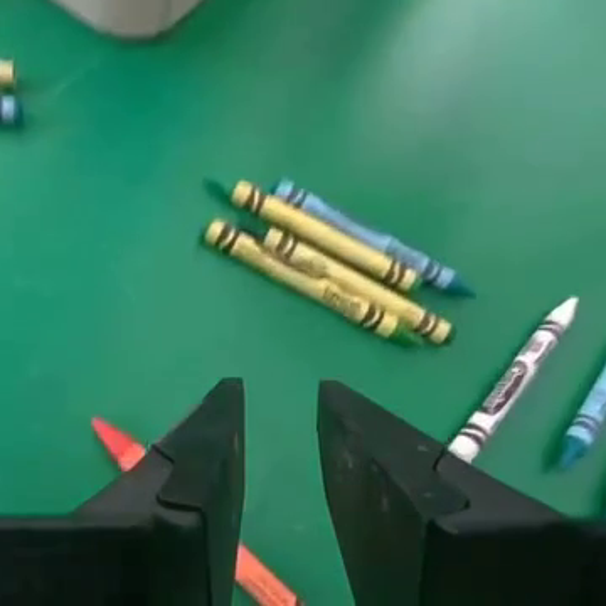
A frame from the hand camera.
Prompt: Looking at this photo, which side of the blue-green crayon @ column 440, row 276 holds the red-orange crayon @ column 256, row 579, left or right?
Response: left

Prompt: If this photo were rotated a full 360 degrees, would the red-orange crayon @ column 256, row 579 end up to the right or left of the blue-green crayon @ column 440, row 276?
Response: left

